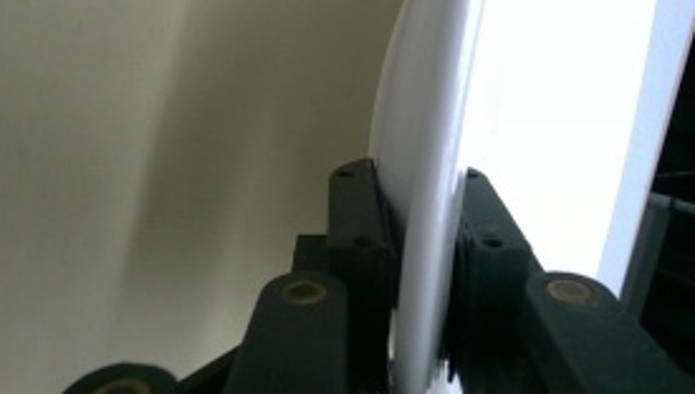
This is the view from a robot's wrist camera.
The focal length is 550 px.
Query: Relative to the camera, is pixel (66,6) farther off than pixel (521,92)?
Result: No
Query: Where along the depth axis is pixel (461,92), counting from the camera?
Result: 2.7 in
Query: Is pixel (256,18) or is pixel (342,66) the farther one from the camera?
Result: Pixel (342,66)
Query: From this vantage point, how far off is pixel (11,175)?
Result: 4.9 in
